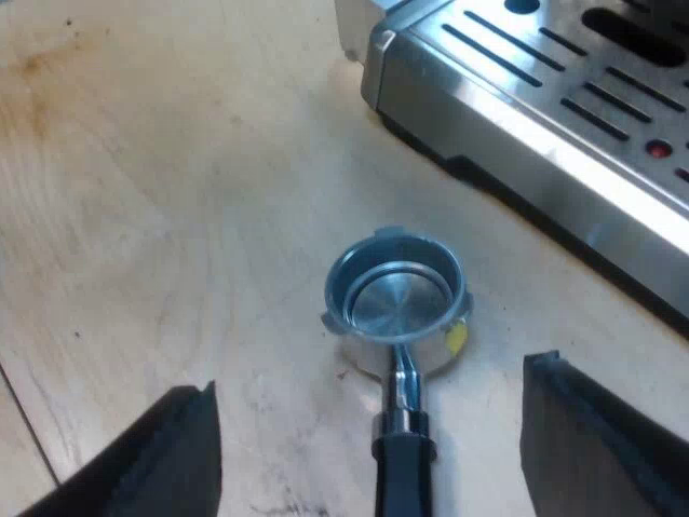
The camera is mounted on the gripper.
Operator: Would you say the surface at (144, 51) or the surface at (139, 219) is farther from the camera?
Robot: The surface at (144, 51)
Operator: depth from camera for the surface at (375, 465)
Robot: About 271 millimetres
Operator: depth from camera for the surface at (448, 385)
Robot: About 288 millimetres
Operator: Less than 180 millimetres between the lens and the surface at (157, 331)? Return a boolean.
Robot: False
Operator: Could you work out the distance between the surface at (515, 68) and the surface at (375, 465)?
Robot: About 195 millimetres
